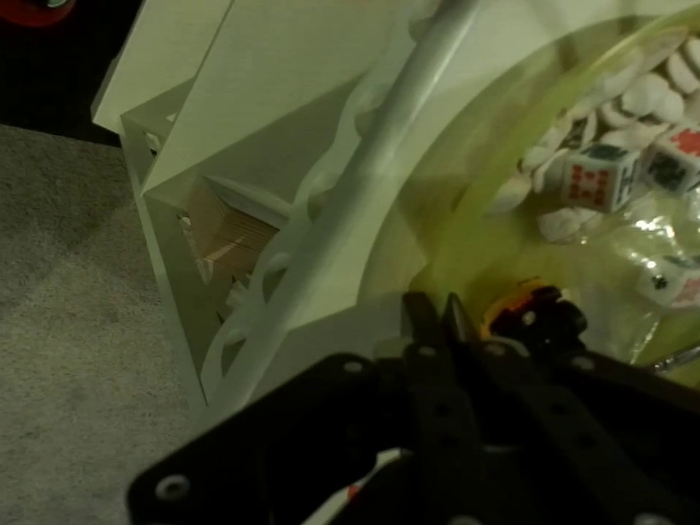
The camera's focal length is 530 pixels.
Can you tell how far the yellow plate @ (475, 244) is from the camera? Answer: about 16.5 centimeters
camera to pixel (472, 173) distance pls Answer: about 16.3 centimeters
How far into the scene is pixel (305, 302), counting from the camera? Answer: about 16.2 centimeters
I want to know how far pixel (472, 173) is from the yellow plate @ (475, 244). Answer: about 2.2 centimeters
